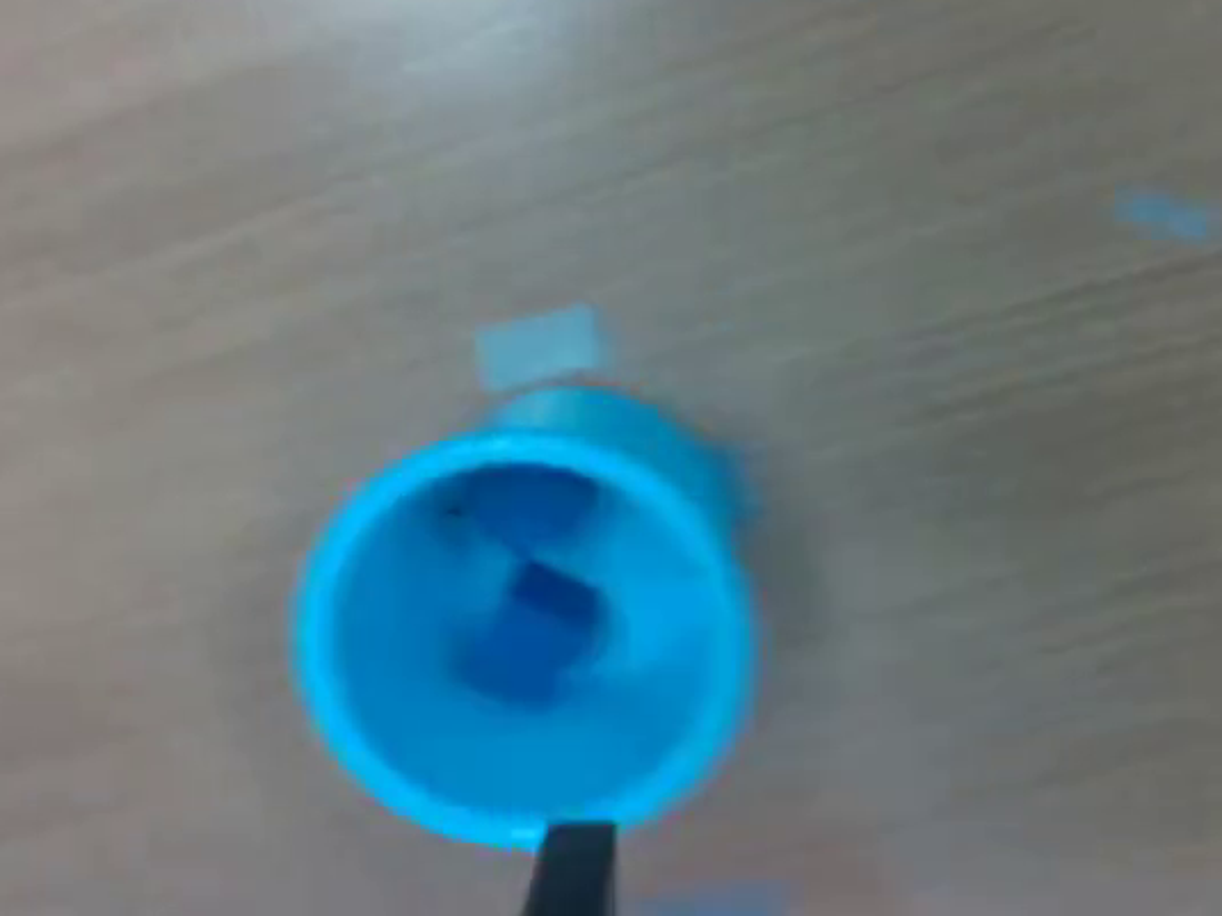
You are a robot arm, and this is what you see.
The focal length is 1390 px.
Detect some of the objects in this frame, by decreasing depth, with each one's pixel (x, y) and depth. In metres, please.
- blue tape piece: [528, 350]; 0.367 m
- dark blue block: [547, 622]; 0.362 m
- blue plastic cup: [537, 617]; 0.362 m
- blue tape piece: [1163, 218]; 0.349 m

